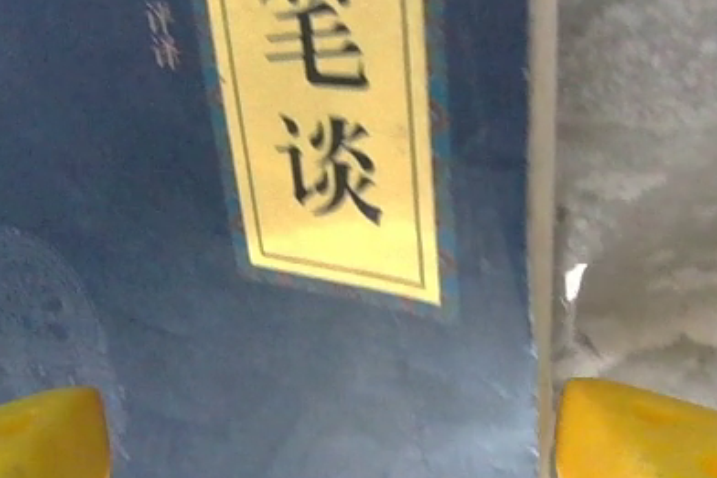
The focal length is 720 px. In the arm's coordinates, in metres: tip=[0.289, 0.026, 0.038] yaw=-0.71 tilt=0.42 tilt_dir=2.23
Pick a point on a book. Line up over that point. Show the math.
Book: at (288, 110)
Spot straight below the gripper: (384, 332)
Offset right in the picture ≈ -0.015 m
Offset up in the picture ≈ 0.034 m
Picture right, in the arm's axes = (cos(yaw), sin(yaw)) = (cos(-0.71), sin(-0.71)) = (0.758, -0.652)
Picture up, in the arm's axes = (-sin(yaw), cos(yaw)) = (0.652, 0.758)
Move = offset right × picture right + offset up × picture up = -0.015 × (0.758, -0.652) + 0.034 × (0.652, 0.758) = (0.011, 0.036) m
Goal = tip + move = (0.289, 0.026) + (0.011, 0.036) = (0.300, 0.062) m
Distance to move = √(0.011² + 0.036²) = 0.038 m
Lined up to begin with (within 0.02 m)? 0.038 ≥ 0.02, so no
